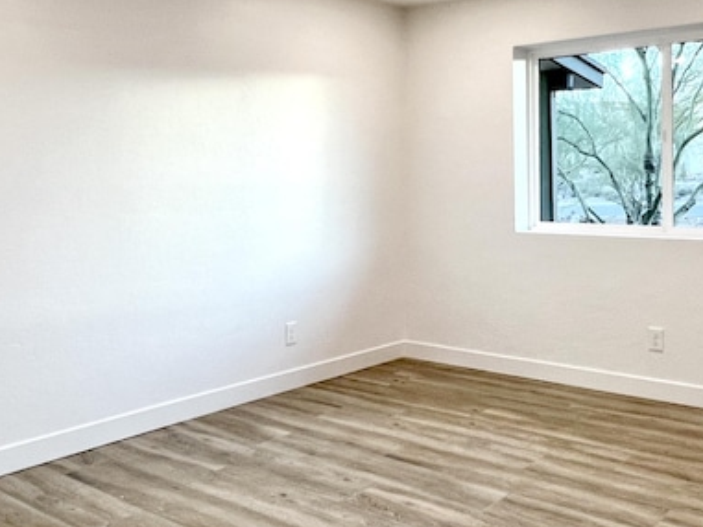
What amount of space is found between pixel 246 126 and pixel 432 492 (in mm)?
2188

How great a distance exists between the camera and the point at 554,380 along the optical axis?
4.39 m

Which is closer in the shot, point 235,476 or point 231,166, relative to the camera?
point 235,476

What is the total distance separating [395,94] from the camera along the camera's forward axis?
16.2 feet

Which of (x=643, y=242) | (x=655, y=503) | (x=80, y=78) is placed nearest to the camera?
(x=655, y=503)

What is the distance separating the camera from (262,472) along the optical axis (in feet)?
10.5

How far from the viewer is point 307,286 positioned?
14.7 feet

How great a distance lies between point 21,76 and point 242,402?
6.49 ft

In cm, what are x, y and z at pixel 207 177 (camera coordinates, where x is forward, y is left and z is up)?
(392, 74, 45)

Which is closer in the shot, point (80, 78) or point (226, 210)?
point (80, 78)

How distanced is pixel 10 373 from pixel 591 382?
295cm

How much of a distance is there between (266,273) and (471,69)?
1.83m

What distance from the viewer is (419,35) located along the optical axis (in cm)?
488

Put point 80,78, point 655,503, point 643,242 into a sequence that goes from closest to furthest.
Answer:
1. point 655,503
2. point 80,78
3. point 643,242

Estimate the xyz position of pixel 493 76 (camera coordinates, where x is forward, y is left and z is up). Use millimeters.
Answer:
(4517, -893, 1178)

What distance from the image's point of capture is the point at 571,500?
9.13 ft

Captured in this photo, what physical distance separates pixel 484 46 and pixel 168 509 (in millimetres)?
3173

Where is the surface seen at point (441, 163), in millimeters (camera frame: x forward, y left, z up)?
(4842, -602, 668)

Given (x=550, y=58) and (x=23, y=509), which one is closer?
(x=23, y=509)

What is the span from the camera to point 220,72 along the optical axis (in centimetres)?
392

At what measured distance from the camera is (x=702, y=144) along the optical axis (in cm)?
390

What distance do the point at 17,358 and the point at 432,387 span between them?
217 cm

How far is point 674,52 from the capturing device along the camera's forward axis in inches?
155
